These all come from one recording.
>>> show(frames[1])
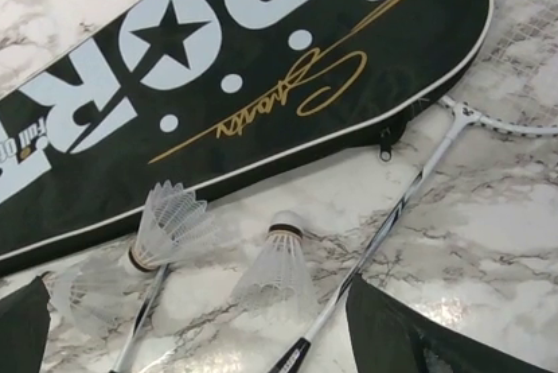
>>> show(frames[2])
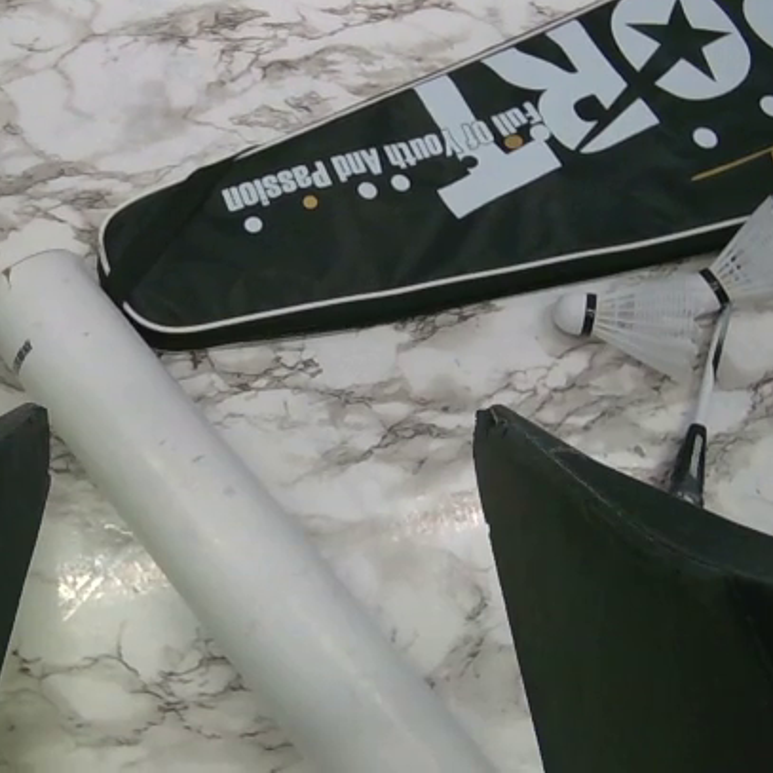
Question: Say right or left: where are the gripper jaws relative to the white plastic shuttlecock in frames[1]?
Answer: right

